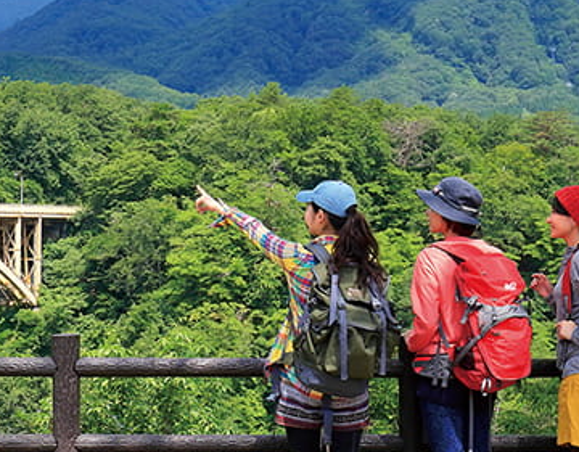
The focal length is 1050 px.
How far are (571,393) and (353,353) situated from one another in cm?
81

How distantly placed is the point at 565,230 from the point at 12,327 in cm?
3800

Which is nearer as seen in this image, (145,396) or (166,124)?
(145,396)

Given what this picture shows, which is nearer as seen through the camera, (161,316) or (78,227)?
(161,316)

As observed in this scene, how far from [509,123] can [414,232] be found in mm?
22749

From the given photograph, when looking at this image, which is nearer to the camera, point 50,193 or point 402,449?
point 402,449

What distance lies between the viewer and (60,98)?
6341 centimetres

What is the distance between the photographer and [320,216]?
139 inches

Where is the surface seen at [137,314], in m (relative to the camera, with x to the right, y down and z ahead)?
(-5.09, 2.97, 34.96)

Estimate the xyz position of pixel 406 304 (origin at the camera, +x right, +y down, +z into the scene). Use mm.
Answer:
(3176, 2162, 29380)

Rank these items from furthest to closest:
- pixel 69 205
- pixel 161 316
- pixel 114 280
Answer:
pixel 69 205 > pixel 114 280 > pixel 161 316

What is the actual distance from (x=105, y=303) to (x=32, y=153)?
17.0 metres

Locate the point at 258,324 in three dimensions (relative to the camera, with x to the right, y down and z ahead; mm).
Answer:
(-926, 2857, 30734)

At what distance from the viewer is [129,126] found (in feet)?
195

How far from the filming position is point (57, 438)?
3.87m

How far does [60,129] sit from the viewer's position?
56.1 m

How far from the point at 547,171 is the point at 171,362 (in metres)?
50.0

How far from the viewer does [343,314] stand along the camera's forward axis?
3.38m

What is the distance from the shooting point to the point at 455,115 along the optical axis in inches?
2694

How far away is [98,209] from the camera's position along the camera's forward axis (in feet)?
156

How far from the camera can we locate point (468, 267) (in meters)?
3.57

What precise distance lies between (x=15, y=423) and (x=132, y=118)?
122 feet

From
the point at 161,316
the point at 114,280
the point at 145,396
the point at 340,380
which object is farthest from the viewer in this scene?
the point at 114,280
